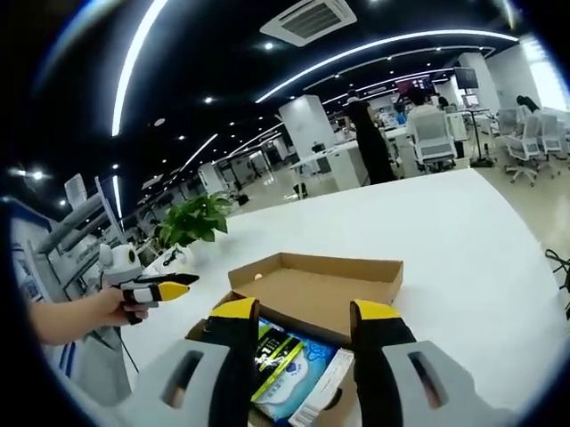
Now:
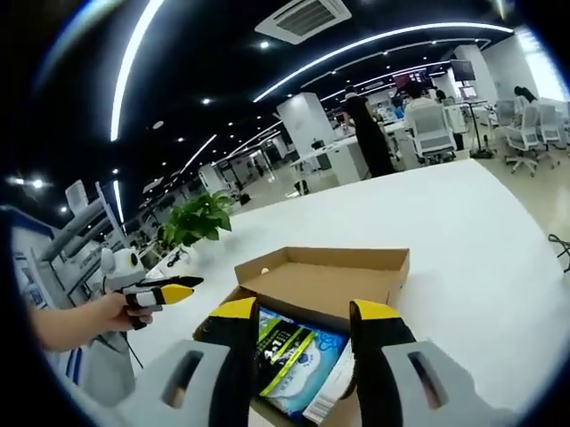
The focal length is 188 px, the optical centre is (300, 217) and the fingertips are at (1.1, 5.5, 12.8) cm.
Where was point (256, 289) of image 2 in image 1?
[248, 295]
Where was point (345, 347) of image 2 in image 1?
[333, 358]
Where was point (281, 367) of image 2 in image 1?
[269, 374]
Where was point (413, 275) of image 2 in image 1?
[406, 287]
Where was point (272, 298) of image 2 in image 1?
[264, 306]
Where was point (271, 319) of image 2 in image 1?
[262, 326]
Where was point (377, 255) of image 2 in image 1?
[370, 266]
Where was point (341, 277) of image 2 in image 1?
[334, 286]
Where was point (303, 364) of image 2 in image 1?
[290, 373]
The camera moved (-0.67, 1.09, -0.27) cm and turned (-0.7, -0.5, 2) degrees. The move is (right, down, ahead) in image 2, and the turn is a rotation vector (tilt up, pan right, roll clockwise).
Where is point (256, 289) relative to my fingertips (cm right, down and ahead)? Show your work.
In image 1: (248, 295)
Lens distortion: small
Corrected for the turn = (248, 295) rotated by (0.7, 0.5, -2) degrees = (253, 294)
Parallax in y = 294 − 289 = 5 px, too small to triangulate
Depth ≈ 32.4 cm
Right of the camera ≈ -8.2 cm
Down from the camera ≈ 13.4 cm
Offset = (right, down, depth) − fingertips = (-8.2, 13.4, 32.4) − (1.1, 5.5, 12.8) = (-9.3, 7.9, 19.6) cm
Between the fingers? no
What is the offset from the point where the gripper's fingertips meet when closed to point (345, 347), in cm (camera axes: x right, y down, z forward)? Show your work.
In image 1: (333, 358)
Lens distortion: too large to triangulate
Depth ≈ 19.3 cm
Right of the camera ≈ 5.7 cm
Down from the camera ≈ 16.6 cm
Offset = (right, down, depth) − fingertips = (5.7, 16.6, 19.3) − (1.1, 5.5, 12.8) = (4.6, 11.1, 6.5) cm
Between the fingers? no
